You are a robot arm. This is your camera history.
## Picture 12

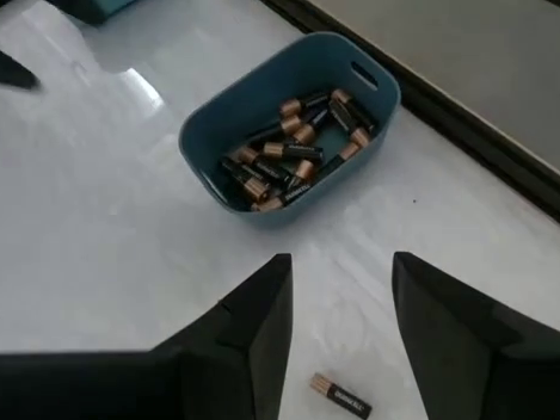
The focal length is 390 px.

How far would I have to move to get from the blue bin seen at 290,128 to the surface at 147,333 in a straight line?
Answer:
19.9 cm
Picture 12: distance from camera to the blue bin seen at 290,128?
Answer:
32.7 cm
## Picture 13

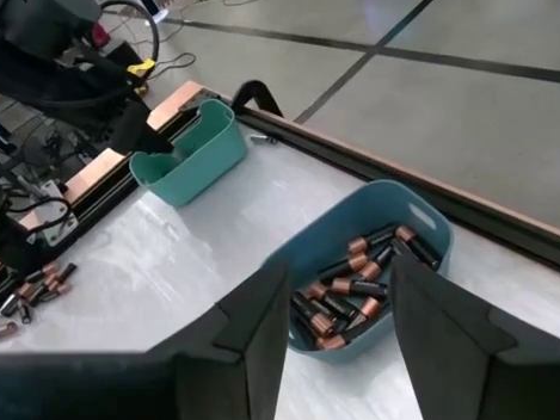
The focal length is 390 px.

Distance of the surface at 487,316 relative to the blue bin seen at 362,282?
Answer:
27.4 cm
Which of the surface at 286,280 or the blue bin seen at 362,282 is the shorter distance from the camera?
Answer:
the surface at 286,280
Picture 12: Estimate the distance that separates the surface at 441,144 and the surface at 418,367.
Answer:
26.6 cm
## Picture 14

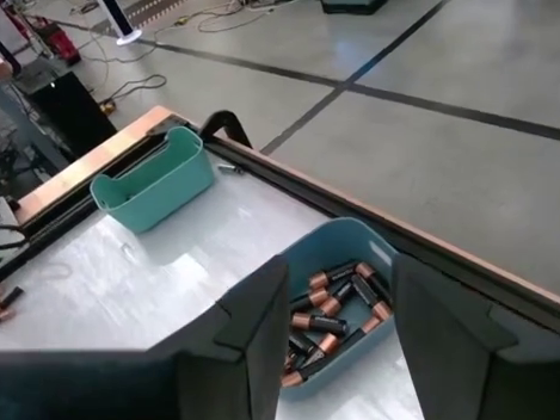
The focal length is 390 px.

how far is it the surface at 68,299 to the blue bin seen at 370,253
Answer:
38.4 cm
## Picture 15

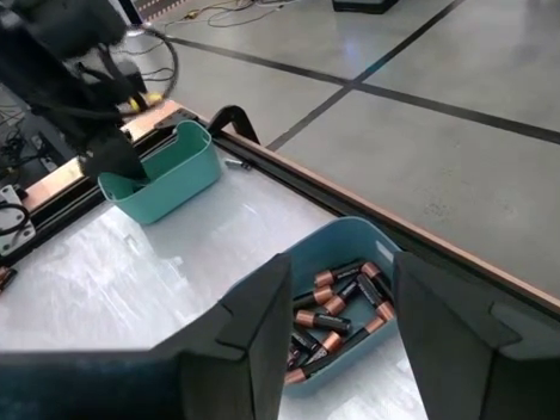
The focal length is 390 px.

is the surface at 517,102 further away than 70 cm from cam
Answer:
yes
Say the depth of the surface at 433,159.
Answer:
164.5 cm
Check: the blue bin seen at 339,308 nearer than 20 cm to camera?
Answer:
no
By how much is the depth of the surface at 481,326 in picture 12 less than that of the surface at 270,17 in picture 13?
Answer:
306.1 cm
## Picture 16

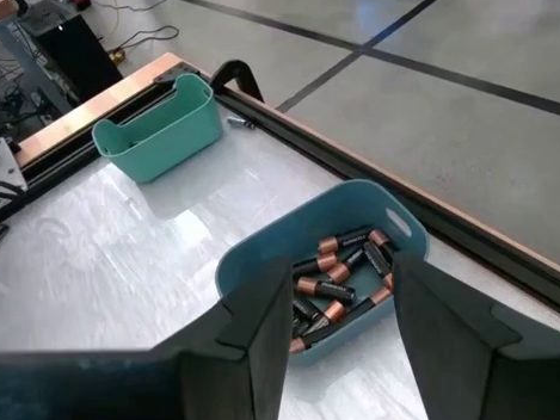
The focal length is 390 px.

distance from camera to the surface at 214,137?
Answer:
52.1 cm
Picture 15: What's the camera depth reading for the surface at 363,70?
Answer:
235.1 cm
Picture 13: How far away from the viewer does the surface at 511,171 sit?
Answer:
131.4 cm
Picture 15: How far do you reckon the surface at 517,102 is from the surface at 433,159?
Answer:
53.6 cm
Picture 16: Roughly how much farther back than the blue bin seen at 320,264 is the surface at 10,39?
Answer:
126.1 cm
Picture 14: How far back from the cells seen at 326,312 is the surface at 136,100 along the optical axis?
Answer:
278.4 cm
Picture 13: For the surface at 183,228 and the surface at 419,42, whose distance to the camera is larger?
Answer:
the surface at 419,42
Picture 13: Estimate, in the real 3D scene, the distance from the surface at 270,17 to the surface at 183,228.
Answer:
305.0 cm
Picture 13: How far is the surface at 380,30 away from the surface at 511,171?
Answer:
138.1 cm
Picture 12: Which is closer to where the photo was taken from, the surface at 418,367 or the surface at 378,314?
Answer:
the surface at 418,367
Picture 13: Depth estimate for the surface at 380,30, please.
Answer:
229.0 cm
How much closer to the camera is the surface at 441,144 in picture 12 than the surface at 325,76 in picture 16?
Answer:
180.9 cm
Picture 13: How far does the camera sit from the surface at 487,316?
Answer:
6.5 cm
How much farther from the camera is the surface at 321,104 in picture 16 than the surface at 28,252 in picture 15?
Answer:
137.1 cm
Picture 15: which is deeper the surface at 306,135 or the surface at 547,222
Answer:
the surface at 306,135
